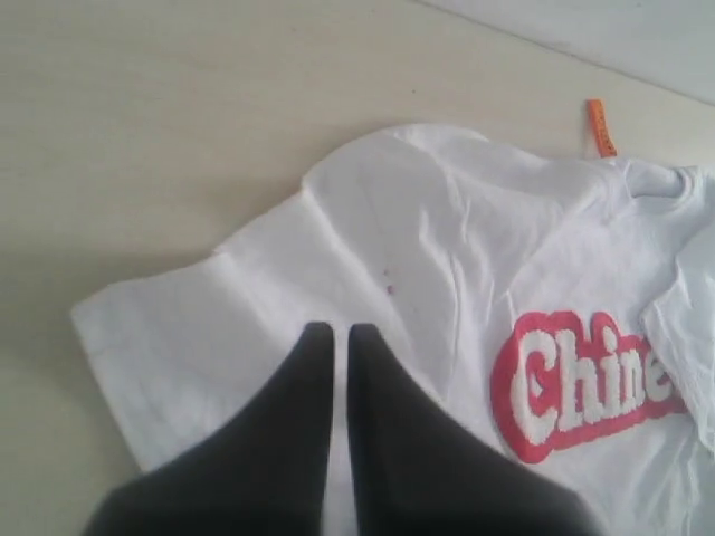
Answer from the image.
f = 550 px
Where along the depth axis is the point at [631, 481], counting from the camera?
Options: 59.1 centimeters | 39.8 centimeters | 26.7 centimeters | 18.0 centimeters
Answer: 39.8 centimeters
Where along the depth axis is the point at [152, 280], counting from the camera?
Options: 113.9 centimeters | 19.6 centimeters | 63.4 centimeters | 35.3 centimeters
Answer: 19.6 centimeters
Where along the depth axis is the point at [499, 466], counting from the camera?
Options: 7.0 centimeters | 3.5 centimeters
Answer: 7.0 centimeters
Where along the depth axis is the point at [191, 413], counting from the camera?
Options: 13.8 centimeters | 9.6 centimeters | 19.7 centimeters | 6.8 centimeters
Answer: 19.7 centimeters
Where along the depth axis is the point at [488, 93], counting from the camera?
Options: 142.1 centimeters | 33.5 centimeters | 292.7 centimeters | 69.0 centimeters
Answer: 33.5 centimeters
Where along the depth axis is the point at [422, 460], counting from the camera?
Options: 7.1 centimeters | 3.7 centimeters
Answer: 7.1 centimeters
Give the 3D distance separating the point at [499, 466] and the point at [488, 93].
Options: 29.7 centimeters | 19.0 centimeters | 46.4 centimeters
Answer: 29.7 centimeters
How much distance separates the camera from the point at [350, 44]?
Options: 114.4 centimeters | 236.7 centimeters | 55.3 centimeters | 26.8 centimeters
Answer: 26.8 centimeters
